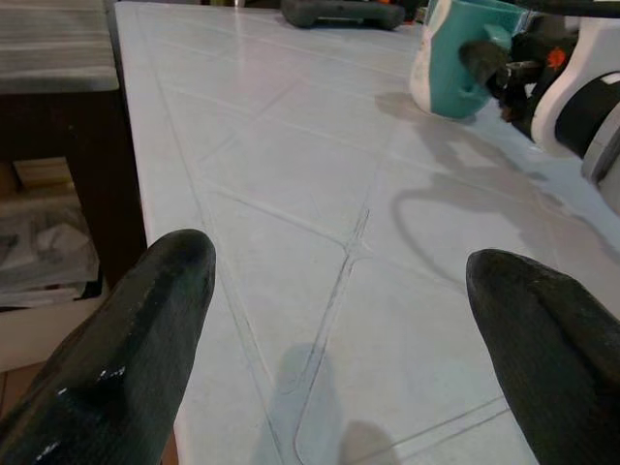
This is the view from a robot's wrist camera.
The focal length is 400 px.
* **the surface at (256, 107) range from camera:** 33.7 cm.
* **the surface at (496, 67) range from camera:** 24.2 cm.
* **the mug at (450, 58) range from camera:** 32.3 cm.
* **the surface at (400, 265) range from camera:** 19.8 cm.
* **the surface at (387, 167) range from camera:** 27.8 cm.
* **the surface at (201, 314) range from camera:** 9.1 cm.
